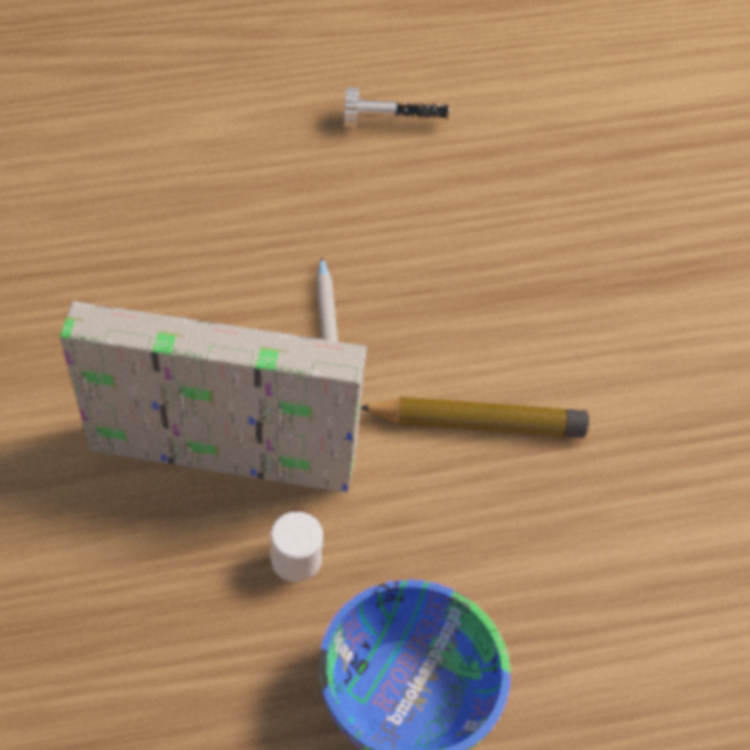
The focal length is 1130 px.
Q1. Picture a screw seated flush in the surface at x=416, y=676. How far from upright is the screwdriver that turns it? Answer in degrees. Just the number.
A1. 0

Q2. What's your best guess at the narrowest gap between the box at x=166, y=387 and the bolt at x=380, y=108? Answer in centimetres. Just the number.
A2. 28.4

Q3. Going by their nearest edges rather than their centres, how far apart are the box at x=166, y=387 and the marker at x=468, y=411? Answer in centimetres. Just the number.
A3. 3.1

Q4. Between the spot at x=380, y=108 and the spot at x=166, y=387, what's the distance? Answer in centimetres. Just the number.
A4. 33.7

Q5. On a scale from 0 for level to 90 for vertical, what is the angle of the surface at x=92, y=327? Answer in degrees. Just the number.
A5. 0

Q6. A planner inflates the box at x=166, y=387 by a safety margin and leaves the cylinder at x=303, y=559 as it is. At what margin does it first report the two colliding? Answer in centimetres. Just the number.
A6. 3.6

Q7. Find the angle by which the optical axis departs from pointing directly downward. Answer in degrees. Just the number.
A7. 37

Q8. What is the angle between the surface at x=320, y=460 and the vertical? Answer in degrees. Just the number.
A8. 0

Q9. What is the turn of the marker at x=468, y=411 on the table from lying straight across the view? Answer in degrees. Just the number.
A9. 3

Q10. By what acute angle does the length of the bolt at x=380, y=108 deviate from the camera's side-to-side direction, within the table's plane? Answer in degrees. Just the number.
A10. 1

